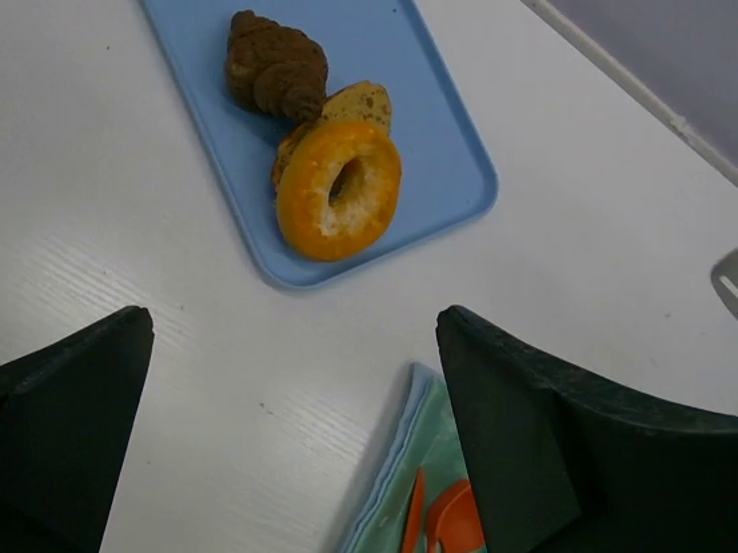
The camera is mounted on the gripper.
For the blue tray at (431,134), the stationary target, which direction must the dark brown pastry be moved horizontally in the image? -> right
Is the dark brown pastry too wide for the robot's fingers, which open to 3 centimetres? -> Yes
